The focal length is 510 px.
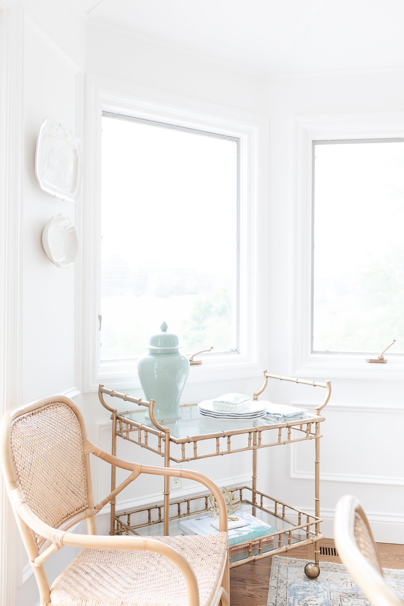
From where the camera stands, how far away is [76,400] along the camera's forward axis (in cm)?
216

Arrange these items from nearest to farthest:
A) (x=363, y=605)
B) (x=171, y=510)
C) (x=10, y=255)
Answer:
(x=10, y=255), (x=363, y=605), (x=171, y=510)

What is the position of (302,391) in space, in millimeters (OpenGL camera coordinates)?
(543, -476, -2764)

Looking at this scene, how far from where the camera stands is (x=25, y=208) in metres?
1.75

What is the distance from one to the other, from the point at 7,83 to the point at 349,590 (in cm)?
235

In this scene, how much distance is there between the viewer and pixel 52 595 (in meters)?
1.36

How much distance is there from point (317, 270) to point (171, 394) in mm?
1211

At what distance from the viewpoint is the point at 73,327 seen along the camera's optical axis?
2160 millimetres

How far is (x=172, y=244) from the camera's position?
262 cm

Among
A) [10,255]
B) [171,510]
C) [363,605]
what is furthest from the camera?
[171,510]

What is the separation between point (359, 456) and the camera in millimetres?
2705

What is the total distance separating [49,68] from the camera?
192cm

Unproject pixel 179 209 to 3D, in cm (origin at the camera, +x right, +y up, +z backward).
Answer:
(-12, 49, -265)

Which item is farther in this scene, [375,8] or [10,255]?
[375,8]

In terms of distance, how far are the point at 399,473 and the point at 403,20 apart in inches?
85.9

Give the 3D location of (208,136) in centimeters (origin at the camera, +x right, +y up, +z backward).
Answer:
(3, 88, -271)

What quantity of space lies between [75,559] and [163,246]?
150cm

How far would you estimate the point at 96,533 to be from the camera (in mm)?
1944

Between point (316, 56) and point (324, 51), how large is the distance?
0.17 feet

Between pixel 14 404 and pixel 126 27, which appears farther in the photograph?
pixel 126 27

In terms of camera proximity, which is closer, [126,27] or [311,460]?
[126,27]

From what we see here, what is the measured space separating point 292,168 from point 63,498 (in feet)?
6.55

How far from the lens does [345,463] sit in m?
2.71
